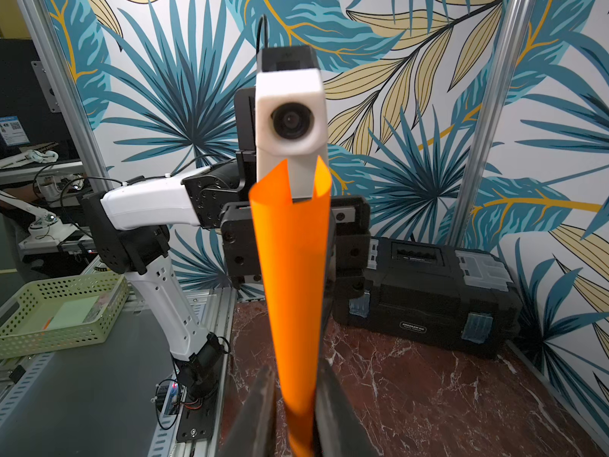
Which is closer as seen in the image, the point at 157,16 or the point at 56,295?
the point at 157,16

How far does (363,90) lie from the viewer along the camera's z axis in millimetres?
629

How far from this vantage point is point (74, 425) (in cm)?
52.0

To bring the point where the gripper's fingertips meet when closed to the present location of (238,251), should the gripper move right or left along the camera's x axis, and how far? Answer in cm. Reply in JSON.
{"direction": "left", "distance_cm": 4.0}

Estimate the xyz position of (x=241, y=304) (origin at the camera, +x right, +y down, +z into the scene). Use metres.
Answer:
(-0.203, 0.223, 0.806)

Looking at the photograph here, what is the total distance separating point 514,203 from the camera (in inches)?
26.33

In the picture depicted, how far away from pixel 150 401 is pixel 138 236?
0.400 m

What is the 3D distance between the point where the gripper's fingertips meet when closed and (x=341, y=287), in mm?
100

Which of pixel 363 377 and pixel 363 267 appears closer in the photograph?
pixel 363 267

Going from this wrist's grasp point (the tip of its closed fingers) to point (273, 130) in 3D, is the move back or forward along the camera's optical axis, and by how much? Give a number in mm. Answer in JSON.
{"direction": "forward", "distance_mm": 25}

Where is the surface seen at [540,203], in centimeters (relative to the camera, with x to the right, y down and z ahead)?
(53.0, -5.3, 60.5)

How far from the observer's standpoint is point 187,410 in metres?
0.543

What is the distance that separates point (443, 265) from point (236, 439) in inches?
27.42

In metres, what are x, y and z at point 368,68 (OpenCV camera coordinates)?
(0.149, -0.352, 0.608)

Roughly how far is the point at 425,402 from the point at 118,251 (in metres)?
0.653

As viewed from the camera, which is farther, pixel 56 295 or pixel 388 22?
pixel 56 295

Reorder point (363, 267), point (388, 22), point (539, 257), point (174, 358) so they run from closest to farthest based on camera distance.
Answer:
point (363, 267) → point (174, 358) → point (388, 22) → point (539, 257)

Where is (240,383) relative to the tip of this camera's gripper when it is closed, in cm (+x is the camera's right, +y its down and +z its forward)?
(-14.8, 29.2, 50.6)

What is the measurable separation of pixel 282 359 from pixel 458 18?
78.4 centimetres

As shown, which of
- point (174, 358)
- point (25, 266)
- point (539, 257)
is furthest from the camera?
point (25, 266)

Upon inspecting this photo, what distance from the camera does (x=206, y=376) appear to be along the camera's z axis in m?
0.520

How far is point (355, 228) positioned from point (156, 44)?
0.618 meters

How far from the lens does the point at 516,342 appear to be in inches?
27.51

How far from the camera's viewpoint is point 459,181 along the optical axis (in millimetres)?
789

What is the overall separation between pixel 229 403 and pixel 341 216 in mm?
568

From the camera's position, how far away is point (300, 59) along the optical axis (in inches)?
4.86

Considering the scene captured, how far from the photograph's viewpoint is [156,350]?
0.667 m
